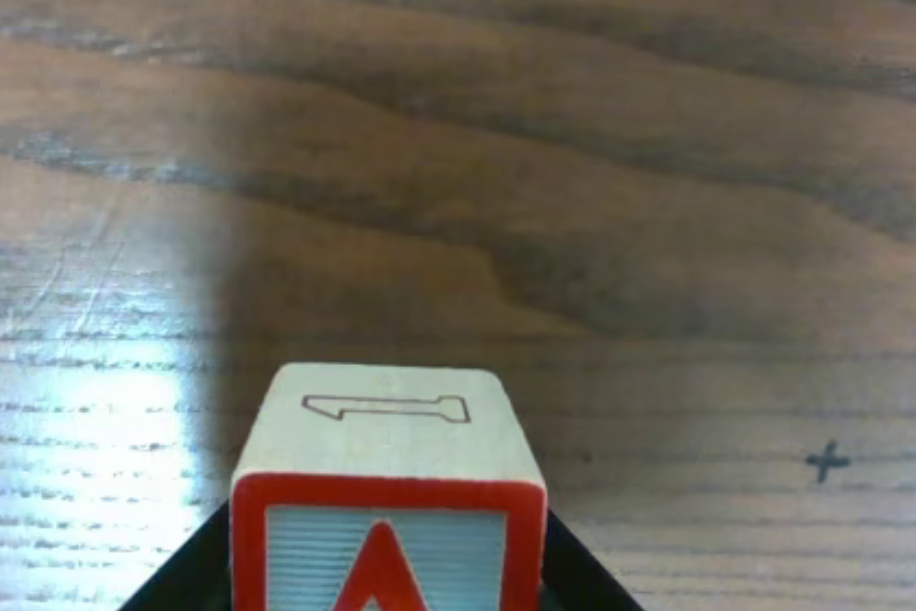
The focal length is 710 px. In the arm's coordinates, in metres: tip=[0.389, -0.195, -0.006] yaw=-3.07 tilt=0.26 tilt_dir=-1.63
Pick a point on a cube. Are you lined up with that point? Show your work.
Cube: at (387, 489)
Where the gripper would land: (369, 530)
Offset right in the picture: about 0.000 m
Offset up in the picture: about 0.020 m
Picture right, in the arm's axes = (cos(yaw), sin(yaw)) = (cos(-3.07), sin(-3.07)) = (-0.997, -0.072)
Picture up, in the arm's axes = (-sin(yaw), cos(yaw)) = (0.072, -0.997)
Move = offset right * picture right + offset up * picture up = 0.000 * (-0.997, -0.072) + 0.020 * (0.072, -0.997) = (0.001, -0.020) m
New position = tip + move = (0.389, -0.195) + (0.001, -0.020) = (0.390, -0.215) m
Distance to move = sqrt(0.001^2 + (-0.020)^2) = 0.02002 m
Lined up (within 0.02 m)? 0.02002 >= 0.02, so no
